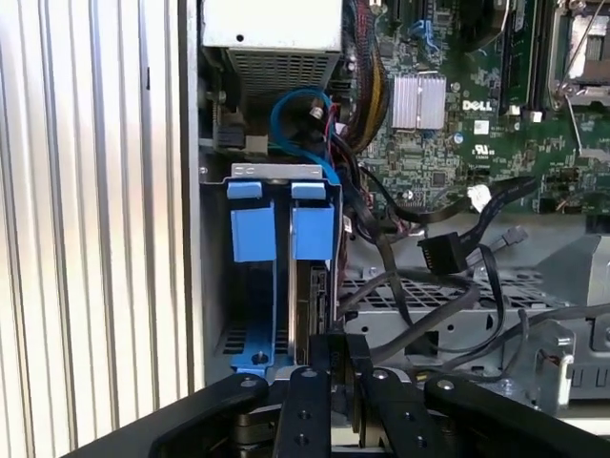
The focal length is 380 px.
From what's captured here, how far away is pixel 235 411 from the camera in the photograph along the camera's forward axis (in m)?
0.10

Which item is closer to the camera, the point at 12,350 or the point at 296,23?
the point at 296,23

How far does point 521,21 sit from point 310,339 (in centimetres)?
30.5

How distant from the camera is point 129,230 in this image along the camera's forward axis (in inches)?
13.33

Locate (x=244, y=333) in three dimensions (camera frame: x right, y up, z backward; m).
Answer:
(-0.045, -0.073, -0.274)

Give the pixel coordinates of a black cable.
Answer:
(444, 254)

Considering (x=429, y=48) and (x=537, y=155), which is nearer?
(x=429, y=48)

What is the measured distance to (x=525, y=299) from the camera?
0.29 meters

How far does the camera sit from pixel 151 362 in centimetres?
35.7

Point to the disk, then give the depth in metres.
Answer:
(315, 300), 0.199 metres

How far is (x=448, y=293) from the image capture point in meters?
0.30

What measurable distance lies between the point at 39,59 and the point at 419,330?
0.37 m

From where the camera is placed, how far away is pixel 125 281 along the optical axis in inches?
13.56

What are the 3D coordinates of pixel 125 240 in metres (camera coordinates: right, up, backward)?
(-0.163, -0.007, -0.340)

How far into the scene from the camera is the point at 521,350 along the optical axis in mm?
235

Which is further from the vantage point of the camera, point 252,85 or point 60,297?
point 60,297

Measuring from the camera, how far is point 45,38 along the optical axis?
31.3cm

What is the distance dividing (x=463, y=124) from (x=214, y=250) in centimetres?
23.7

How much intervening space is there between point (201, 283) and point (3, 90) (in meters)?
0.29
